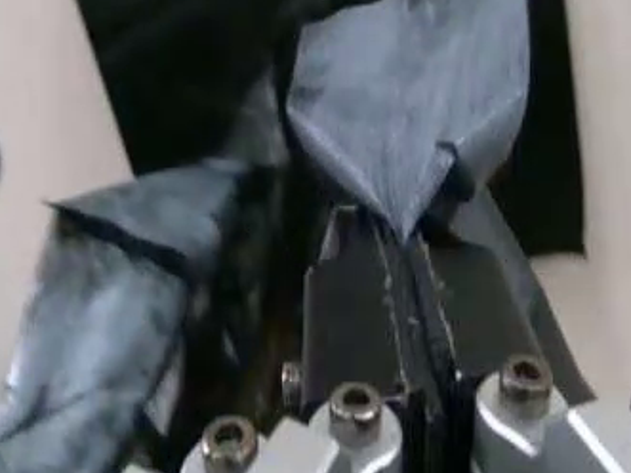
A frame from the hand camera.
Operator: From the camera's point of view, is the spot at (132, 103) more than 0.24 m away? (yes/no)
Robot: Yes
Operator: Give me the range from the camera to the spot at (551, 271).
Robot: About 0.492 m.
Operator: What is the depth value of the spot at (168, 60)?
Robot: Roughly 0.440 m from the viewpoint.
Operator: Please tell me the depth of the spot at (265, 10) as seen from the camera.
Robot: About 0.426 m.
Operator: depth of the spot at (576, 113)
Robot: Around 0.414 m.
Operator: Which has the lower depth value, the spot at (147, 142) or the spot at (27, 155)?
Robot: It's the spot at (147, 142).
Operator: Calculate the distance from the spot at (551, 271) to the spot at (168, 60).
Robot: About 0.320 m.
